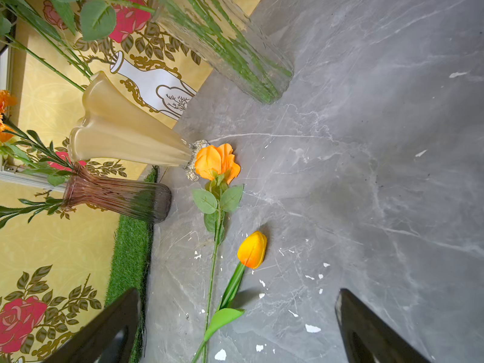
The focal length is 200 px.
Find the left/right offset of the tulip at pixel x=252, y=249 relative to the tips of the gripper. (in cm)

Right: 2.2 cm

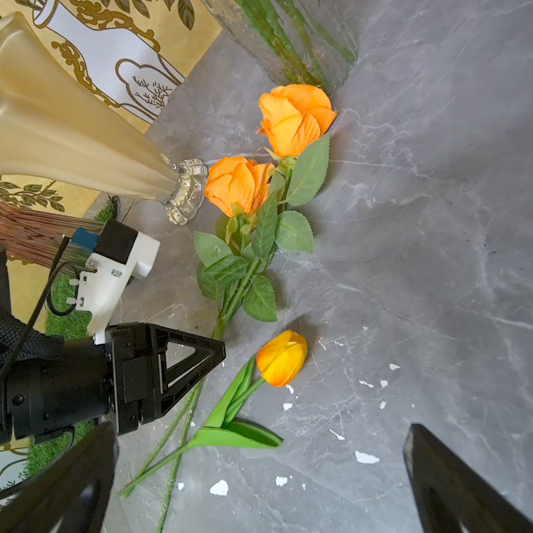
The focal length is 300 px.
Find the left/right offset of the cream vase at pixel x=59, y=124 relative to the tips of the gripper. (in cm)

Left: 18.7 cm

